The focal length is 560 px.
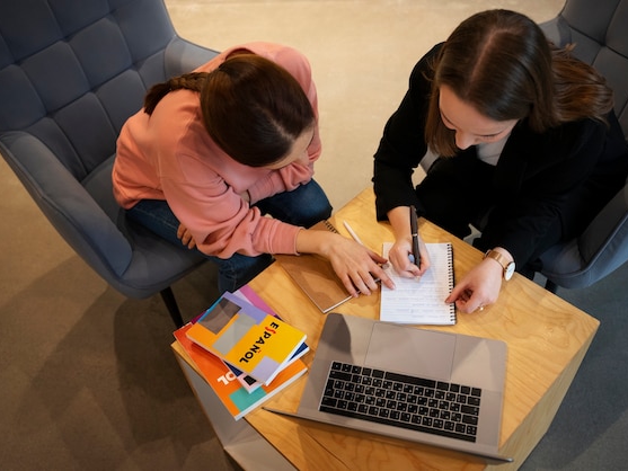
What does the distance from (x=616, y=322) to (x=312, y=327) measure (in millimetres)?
1054

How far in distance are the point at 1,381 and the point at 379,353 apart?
131 centimetres

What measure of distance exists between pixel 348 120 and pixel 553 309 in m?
1.48

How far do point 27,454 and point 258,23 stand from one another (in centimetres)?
227

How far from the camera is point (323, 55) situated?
271 centimetres

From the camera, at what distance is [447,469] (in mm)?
942

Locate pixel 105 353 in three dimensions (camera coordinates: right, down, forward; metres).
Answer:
(-0.67, 0.38, 1.81)

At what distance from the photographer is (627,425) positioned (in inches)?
58.7

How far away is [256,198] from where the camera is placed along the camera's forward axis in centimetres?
148

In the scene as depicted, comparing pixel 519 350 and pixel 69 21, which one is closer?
pixel 519 350

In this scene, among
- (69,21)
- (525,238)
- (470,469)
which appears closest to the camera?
(470,469)

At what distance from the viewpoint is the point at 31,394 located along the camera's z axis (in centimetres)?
173

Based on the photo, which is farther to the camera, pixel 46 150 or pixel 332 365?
pixel 46 150

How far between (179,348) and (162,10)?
1068 mm

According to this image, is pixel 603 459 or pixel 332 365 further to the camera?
pixel 603 459

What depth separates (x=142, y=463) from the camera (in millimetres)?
1573

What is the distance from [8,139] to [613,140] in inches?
58.2

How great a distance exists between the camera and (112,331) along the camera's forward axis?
1.86m

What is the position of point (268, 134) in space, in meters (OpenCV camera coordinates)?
(-0.09, -0.19, 1.07)

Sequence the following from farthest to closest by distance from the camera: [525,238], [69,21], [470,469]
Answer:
[69,21]
[525,238]
[470,469]

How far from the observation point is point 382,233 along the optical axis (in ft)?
4.34

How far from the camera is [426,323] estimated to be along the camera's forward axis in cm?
113

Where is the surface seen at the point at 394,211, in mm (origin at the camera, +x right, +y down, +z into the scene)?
(187, -57, 1309)
